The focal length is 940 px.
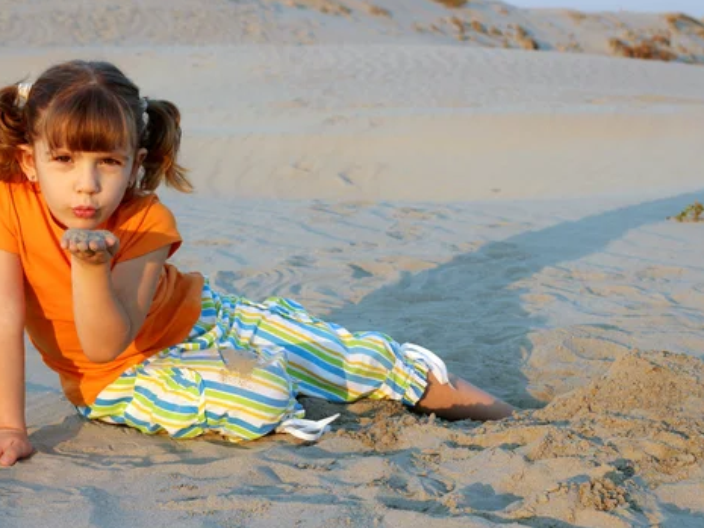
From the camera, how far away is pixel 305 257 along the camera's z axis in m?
5.24

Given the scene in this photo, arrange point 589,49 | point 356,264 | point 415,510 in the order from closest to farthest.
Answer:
1. point 415,510
2. point 356,264
3. point 589,49

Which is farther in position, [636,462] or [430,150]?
[430,150]

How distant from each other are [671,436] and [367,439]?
0.80 metres

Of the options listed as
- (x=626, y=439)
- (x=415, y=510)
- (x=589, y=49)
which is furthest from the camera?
(x=589, y=49)

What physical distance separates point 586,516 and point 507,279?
2.87 m

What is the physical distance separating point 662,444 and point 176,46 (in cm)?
1602

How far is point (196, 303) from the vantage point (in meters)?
2.78

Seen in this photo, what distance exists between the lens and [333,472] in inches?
90.6

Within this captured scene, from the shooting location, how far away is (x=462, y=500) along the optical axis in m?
2.14

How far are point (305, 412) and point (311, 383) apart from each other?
0.54 feet

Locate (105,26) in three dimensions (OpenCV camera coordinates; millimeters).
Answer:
(-4986, -4804, 18766)

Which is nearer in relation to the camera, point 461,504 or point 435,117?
point 461,504

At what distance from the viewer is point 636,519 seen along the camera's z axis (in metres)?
2.03

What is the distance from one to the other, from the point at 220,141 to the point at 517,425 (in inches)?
289

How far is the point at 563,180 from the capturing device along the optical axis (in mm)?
8610

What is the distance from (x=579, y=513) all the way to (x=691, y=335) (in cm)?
209

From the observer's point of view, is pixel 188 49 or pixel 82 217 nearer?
pixel 82 217

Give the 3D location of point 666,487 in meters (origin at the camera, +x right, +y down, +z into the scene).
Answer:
(0.73, 0.52, 2.22)

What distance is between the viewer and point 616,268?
5.08 meters

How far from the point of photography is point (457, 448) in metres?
2.51

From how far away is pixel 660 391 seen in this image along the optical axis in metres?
2.77

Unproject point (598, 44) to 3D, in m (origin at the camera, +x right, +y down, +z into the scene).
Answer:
(6.73, -5.99, 25.80)
